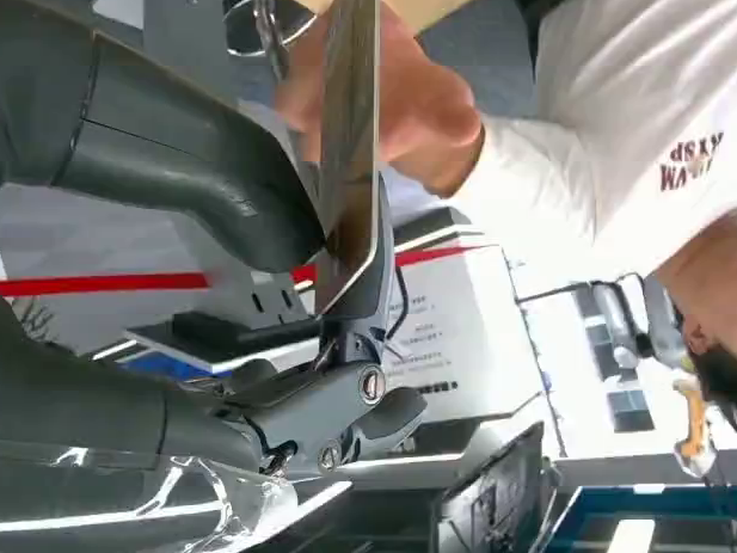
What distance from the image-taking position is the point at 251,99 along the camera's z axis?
2112 mm

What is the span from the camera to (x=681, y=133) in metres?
0.63

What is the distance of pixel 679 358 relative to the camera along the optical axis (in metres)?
1.60

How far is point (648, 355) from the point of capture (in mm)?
1752

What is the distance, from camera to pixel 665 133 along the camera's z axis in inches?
24.68
